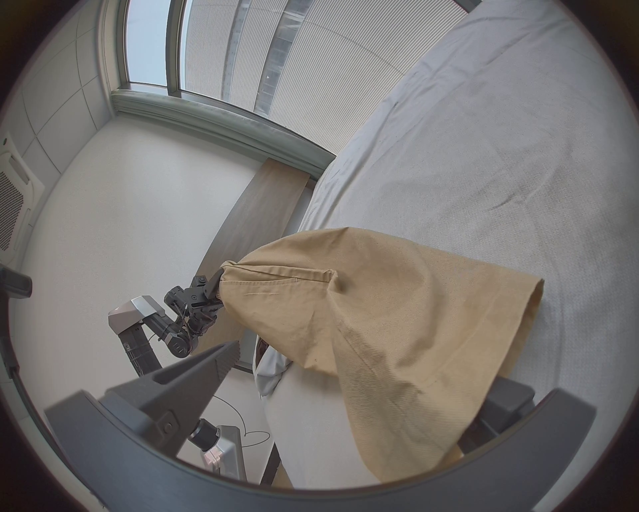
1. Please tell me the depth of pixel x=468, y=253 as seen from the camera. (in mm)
134 mm from the camera.
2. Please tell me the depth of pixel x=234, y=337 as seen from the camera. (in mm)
851 mm from the camera.
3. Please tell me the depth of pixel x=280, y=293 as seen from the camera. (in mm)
258 mm from the camera.
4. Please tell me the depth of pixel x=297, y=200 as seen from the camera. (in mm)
1249 mm from the camera.
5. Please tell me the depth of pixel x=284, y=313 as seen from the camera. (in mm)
241 mm from the camera.
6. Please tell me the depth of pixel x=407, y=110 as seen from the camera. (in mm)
360 mm from the camera.
